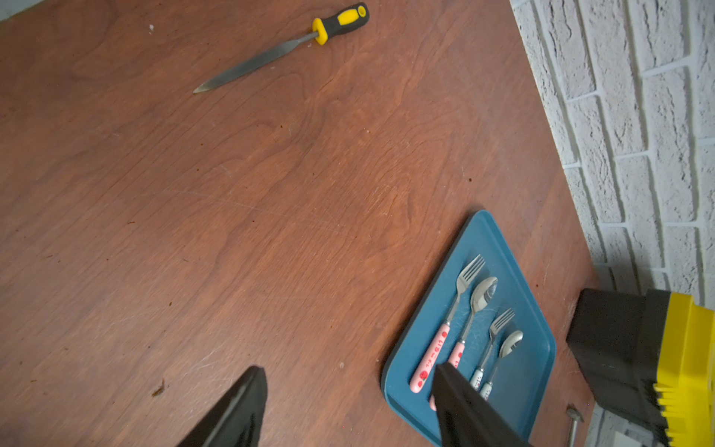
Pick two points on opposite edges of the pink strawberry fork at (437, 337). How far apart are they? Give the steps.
Physical size ≈ 18.8 cm
Edges: (411, 390), (478, 255)
Apparent size = √((478 - 411)² + (390 - 255)²) = 151 px
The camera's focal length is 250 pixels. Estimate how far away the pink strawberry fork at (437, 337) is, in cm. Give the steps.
Distance = focal length · physical size / apparent size = 250 · 18.8 / 151 = 31.1 cm
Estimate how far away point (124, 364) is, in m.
0.163
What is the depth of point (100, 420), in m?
0.158
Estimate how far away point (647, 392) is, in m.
0.478
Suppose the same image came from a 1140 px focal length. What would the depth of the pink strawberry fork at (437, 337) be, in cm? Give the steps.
Distance = focal length · physical size / apparent size = 1140 · 18.8 / 151 = 141.9 cm
